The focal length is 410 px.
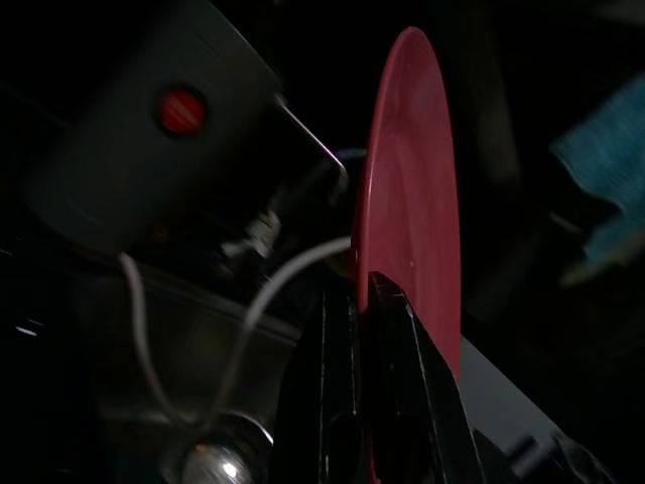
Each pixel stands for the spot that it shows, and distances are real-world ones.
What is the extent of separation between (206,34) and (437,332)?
0.945ft

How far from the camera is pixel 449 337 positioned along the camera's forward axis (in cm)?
24.4

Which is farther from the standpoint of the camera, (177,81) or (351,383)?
(177,81)

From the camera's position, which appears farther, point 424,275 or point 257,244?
point 257,244

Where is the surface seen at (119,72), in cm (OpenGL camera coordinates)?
(-16.6, 13.3, -33.4)

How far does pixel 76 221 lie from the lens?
0.357m

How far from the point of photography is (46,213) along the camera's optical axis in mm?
345

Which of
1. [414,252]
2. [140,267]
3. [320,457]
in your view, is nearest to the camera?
[320,457]

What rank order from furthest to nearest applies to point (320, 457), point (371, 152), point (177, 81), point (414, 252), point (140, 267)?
point (140, 267) → point (177, 81) → point (414, 252) → point (371, 152) → point (320, 457)

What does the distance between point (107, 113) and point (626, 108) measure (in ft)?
1.561

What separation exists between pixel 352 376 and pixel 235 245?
0.537 m

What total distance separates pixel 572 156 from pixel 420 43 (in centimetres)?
33.9

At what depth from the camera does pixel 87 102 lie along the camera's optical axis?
1.126 feet

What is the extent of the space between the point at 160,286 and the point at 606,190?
0.518 metres

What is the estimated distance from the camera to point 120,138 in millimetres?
341

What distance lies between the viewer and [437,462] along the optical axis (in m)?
0.061

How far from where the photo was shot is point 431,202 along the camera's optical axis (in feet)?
0.753

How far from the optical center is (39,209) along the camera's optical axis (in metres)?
0.343

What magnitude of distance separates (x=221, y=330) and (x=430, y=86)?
1.567ft

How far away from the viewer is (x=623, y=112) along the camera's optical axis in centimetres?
40.4

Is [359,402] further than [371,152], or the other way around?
[371,152]

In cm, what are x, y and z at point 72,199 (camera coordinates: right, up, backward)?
(-21.3, 3.2, -34.8)

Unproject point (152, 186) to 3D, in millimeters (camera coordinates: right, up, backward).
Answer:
(-157, 46, -376)
